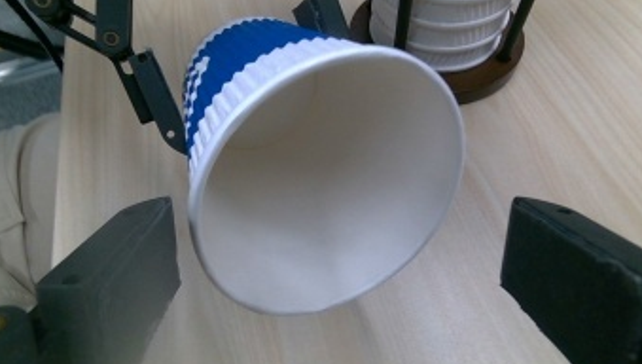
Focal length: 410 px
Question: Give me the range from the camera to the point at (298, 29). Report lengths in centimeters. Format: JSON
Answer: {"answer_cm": 11.6}

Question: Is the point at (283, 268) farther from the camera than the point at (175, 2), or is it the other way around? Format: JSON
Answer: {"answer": "point at (175, 2)"}

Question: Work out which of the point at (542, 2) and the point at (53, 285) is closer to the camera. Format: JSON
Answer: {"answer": "point at (53, 285)"}

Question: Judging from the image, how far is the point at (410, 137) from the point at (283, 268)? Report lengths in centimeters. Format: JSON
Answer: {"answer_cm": 5.8}

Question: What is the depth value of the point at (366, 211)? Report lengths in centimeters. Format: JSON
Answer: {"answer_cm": 14.3}

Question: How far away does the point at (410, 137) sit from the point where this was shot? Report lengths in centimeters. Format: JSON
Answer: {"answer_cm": 12.9}

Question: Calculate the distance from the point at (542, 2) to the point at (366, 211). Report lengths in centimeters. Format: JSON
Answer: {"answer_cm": 23.7}

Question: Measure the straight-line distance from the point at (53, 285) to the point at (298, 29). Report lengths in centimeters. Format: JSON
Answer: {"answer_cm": 8.8}

